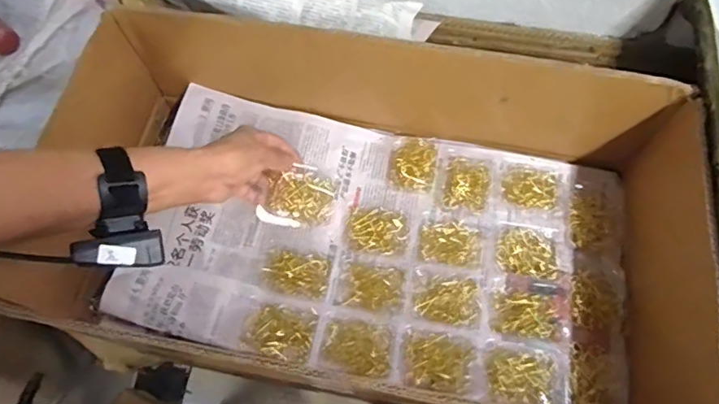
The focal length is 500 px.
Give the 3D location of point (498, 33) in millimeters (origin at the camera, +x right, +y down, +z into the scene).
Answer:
(170, -206, 612)

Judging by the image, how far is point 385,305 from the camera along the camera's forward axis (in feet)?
1.767

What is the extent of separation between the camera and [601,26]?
600 mm

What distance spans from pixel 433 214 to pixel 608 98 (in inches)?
8.68

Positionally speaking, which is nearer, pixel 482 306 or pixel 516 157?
pixel 482 306

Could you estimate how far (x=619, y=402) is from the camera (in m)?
0.497

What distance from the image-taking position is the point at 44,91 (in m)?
0.511

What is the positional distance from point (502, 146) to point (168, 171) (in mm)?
397

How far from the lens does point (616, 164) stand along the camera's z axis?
61.2 centimetres

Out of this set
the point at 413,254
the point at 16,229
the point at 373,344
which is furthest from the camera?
the point at 413,254

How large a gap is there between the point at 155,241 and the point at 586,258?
17.61 inches

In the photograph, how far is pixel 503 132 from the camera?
2.003 ft

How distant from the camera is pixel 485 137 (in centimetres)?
62.4

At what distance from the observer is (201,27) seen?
21.21 inches

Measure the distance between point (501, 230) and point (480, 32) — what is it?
0.800 feet

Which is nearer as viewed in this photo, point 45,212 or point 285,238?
point 45,212

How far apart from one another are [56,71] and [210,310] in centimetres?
28.6

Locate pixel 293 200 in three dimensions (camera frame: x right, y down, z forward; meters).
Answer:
(-0.072, -0.002, 0.550)

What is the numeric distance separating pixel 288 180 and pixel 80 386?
2.633ft

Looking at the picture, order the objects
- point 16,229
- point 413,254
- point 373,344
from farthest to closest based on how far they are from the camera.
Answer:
point 413,254, point 373,344, point 16,229

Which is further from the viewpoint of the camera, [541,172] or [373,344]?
[541,172]

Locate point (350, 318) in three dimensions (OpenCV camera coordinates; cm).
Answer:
(-0.9, 12.4, 53.6)

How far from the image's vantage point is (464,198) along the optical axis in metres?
0.589
